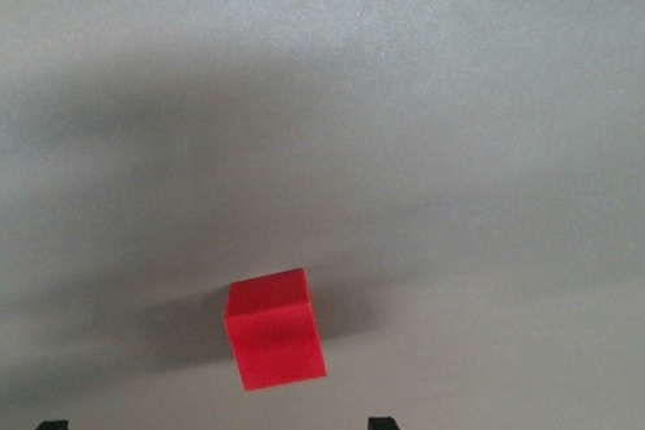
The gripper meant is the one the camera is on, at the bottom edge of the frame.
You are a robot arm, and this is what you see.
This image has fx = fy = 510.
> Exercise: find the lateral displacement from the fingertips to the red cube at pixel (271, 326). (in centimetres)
right by 1.9 centimetres
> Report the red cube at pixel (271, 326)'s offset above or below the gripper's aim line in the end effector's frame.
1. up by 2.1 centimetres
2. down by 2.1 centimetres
1.
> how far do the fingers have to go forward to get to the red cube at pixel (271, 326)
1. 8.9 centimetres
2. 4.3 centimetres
2.
